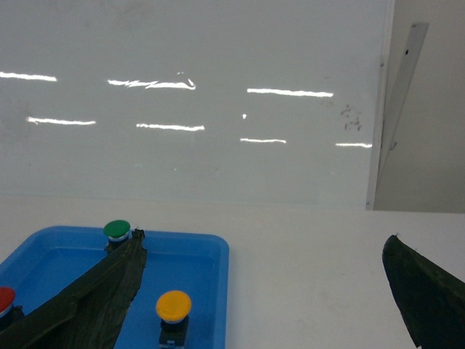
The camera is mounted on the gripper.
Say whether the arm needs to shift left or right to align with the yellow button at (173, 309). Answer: Left, no doubt.
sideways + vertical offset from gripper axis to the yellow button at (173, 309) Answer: It's 8.2 cm to the left and 21.0 cm down in the gripper's frame.
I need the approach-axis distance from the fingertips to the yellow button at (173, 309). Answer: 12.9 cm along the approach axis.
